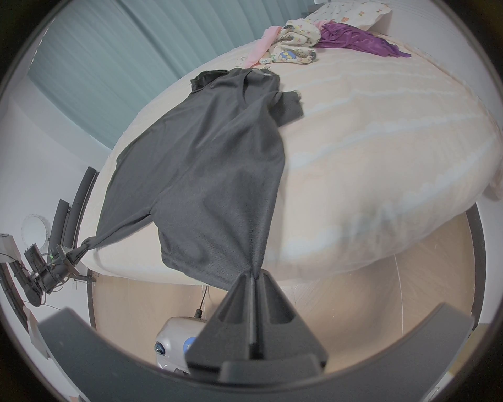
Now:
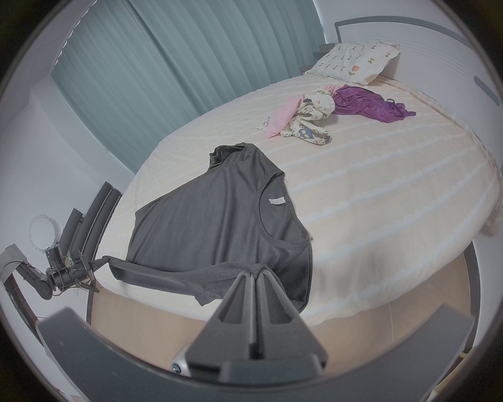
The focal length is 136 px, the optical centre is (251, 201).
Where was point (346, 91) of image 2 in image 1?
[333, 25]
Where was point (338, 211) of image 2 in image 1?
[336, 104]
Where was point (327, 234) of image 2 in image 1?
[325, 125]
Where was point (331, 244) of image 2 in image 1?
[334, 135]
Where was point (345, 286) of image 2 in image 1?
[371, 192]
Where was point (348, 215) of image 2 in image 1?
[349, 106]
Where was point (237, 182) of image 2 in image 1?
[207, 105]
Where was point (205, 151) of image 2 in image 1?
[179, 98]
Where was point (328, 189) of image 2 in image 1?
[318, 89]
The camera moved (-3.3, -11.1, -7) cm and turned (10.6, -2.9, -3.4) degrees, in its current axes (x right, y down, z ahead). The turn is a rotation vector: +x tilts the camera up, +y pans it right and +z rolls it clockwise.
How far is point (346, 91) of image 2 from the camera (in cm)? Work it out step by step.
In image 1: (333, 25)
Lens distortion: too large to triangulate
Estimated depth ≈ 31.6 cm
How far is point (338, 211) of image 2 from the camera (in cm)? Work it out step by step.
In image 1: (336, 104)
Lens distortion: too large to triangulate
Estimated depth ≈ 21.9 cm
